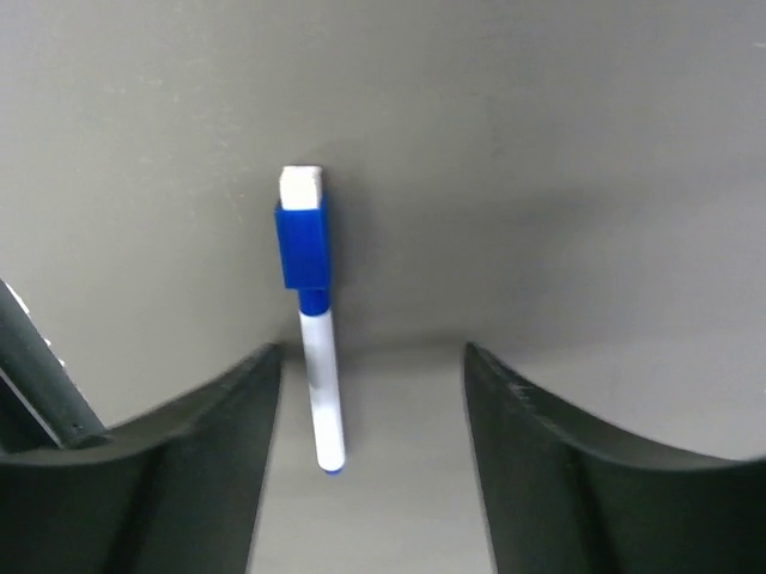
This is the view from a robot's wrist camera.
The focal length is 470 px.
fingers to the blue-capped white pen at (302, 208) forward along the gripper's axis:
0.7 centimetres.
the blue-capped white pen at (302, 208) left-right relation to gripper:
Left.
